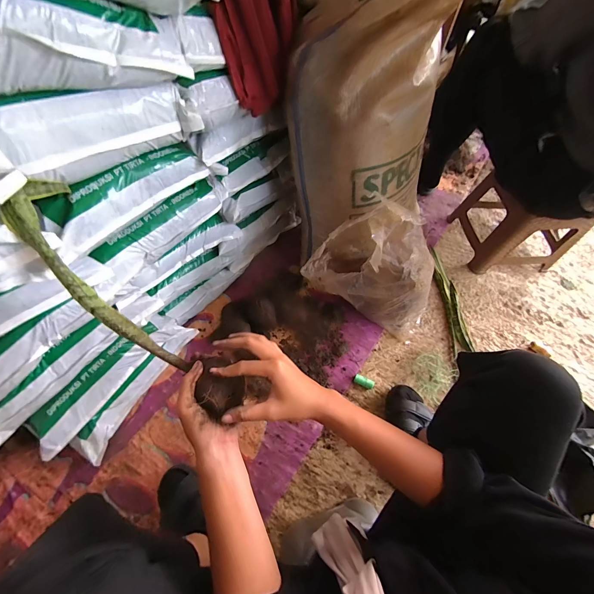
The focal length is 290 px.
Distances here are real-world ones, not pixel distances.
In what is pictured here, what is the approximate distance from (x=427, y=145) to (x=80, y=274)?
3.425 ft

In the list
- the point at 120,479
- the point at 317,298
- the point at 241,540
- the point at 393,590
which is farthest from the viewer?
the point at 317,298

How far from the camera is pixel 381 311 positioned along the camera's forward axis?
30.04 inches

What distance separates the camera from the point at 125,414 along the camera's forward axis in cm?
70.1

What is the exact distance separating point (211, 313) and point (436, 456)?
2.205 feet

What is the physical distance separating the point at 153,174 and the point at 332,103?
1.147 feet

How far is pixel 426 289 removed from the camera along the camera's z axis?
737 millimetres

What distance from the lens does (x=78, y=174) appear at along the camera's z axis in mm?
446

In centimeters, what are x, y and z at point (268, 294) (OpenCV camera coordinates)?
(-7.1, -0.7, 77.8)

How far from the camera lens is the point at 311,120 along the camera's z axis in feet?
1.919

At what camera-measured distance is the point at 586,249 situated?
0.990 m

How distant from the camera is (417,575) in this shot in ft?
0.850

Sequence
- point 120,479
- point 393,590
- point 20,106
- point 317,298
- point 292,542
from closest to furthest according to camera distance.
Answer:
point 393,590, point 20,106, point 292,542, point 120,479, point 317,298

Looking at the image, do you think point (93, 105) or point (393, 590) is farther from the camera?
point (93, 105)

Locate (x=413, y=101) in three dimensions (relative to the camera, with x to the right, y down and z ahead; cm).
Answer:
(23.1, -38.2, 57.5)

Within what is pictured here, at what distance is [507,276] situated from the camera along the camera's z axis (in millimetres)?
920

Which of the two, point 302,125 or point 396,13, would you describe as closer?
point 396,13

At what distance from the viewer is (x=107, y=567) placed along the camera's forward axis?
0.955 ft

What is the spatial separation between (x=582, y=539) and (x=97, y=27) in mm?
721

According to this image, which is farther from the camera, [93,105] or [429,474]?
[93,105]

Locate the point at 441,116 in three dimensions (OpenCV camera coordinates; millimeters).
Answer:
(447, -554, 893)

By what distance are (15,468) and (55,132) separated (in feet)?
2.263

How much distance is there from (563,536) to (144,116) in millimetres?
699
